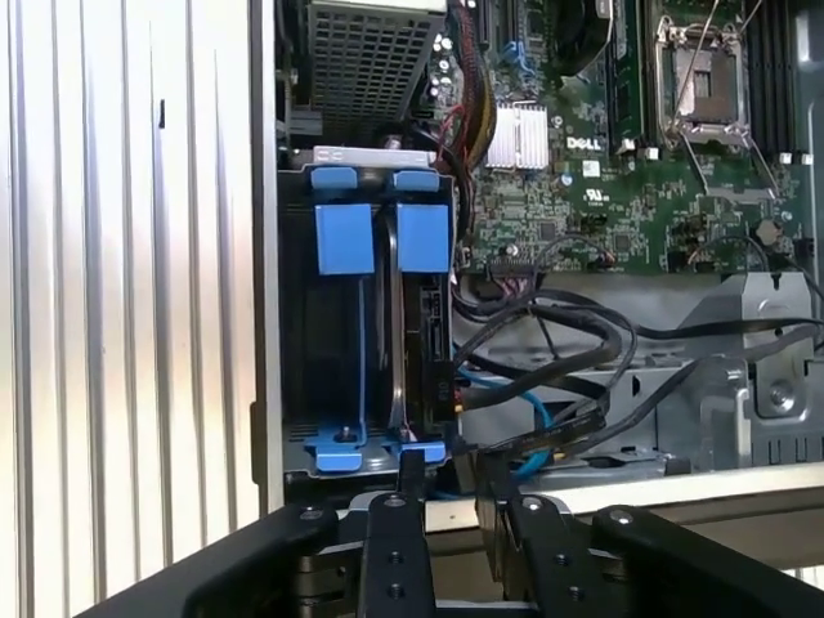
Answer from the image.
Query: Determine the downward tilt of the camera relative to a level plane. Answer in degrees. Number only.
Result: 76
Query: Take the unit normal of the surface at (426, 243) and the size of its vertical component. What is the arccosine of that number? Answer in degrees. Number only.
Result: 3
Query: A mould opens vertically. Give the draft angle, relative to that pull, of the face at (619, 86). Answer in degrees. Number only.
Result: 10
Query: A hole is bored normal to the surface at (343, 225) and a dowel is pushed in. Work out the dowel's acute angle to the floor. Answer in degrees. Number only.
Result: 87
